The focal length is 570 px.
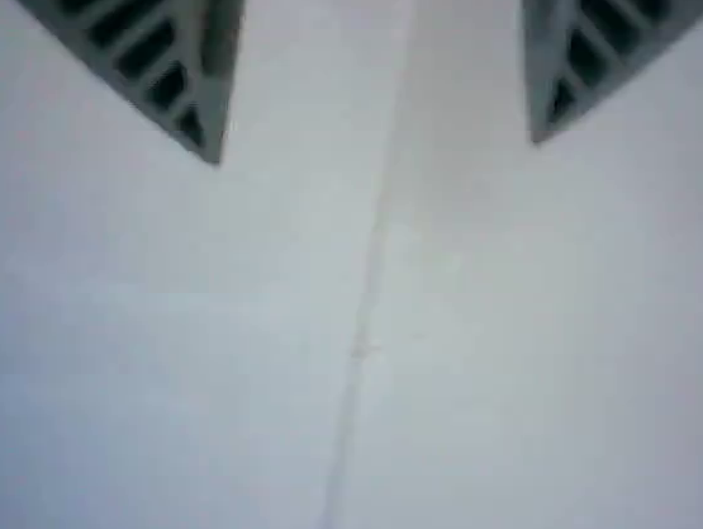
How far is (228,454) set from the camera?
0.168 metres

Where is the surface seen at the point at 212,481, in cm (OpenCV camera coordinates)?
(-4.0, 6.2, 16.5)

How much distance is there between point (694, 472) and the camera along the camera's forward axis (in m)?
0.175

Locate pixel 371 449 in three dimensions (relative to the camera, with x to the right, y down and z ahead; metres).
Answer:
(0.006, 0.054, 0.171)

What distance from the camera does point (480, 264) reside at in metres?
0.189

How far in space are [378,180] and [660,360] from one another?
4.07 inches

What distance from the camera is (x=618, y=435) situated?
17.7cm

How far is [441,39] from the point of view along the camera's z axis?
0.212m

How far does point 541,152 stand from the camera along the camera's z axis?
0.202 meters

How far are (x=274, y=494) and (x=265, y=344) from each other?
0.042 meters

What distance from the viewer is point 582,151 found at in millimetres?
203

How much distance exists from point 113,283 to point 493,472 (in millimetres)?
128

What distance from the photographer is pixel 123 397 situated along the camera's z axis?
0.170m

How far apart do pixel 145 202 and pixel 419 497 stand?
0.125 m

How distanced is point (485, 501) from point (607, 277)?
8.0 centimetres

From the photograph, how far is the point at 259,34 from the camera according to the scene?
0.682ft

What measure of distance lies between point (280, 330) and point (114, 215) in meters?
0.067

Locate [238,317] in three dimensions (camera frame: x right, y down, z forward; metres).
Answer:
(-0.035, 0.017, 0.179)
